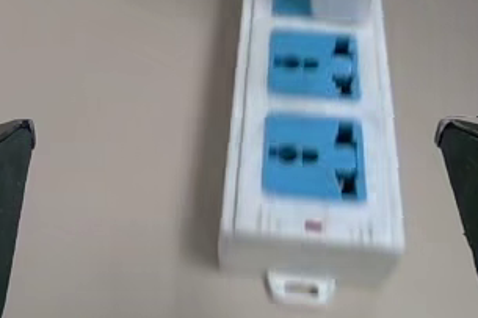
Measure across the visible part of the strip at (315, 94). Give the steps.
Actual size ≈ 5.5 cm
Opposite edges: (235, 86), (391, 102)
Apparent size = √((391 − 235)² + (102 − 86)²) = 157 px
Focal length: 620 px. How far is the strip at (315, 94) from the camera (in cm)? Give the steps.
Depth = focal length × actual size ÷ apparent size = 620 × 5.5 ÷ 157 = 21.7 cm
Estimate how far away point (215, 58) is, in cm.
27.9
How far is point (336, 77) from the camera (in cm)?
22.8
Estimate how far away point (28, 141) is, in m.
0.102
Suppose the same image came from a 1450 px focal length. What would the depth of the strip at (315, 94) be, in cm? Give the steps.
Depth = focal length × actual size ÷ apparent size = 1450 × 5.5 ÷ 157 = 50.8 cm
